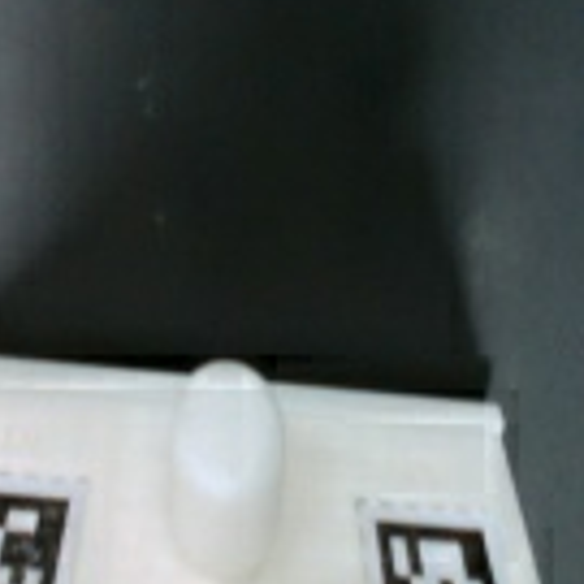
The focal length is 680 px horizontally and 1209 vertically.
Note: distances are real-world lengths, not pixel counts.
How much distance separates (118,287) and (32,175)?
0.02 meters

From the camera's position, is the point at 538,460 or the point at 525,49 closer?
the point at 525,49

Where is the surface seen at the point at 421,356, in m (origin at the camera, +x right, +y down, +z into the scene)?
(0.026, 0.007, 0.140)

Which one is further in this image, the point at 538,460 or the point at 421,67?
the point at 538,460

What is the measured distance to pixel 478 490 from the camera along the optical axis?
5.24 inches

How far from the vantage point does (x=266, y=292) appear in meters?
0.13

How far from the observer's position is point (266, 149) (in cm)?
12.5

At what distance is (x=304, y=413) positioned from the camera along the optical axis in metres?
0.14

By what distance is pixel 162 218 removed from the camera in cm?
12.7

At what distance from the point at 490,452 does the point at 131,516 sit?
7.1cm

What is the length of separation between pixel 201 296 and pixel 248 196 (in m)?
0.01

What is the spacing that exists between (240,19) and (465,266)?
0.05 m

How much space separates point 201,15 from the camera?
117 mm

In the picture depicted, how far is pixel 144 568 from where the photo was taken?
0.382 feet

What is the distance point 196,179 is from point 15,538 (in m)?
0.05

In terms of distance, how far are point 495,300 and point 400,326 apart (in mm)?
19

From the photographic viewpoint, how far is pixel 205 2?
0.381 feet

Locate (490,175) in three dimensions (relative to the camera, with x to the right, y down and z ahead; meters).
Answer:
(0.036, -0.012, 0.129)

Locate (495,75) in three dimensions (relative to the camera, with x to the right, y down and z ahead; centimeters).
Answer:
(3.5, -2.1, 12.4)

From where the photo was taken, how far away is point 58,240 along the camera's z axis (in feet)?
0.42

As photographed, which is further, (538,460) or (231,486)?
(538,460)
